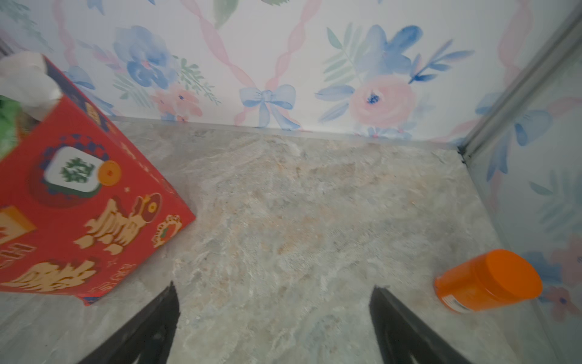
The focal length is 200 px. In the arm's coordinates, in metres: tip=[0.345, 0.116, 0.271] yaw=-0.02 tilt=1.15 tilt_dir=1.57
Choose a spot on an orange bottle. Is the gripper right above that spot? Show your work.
Orange bottle: pixel (494, 281)
Going straight down, the gripper lands at: (281, 340)
Gap right in the image: about 0.242 m
Gap up in the image: about 0.042 m
Image right, in the arm's axes = (cos(yaw), sin(yaw)) = (cos(-0.02), sin(-0.02)) = (1.000, -0.020)
Image up, in the arm's axes = (-sin(yaw), cos(yaw)) = (0.020, 1.000)
Move = gap right * image right + gap up * image up = 0.242 * (1.000, -0.020) + 0.042 * (0.020, 1.000) = (0.243, 0.037) m
New position = tip + move = (0.345, 0.116) + (0.243, 0.037) = (0.588, 0.153) m
Length of the move = sqrt(0.243^2 + 0.037^2) = 0.246 m
Lined up (within 0.02 m)? 0.246 >= 0.02, so no
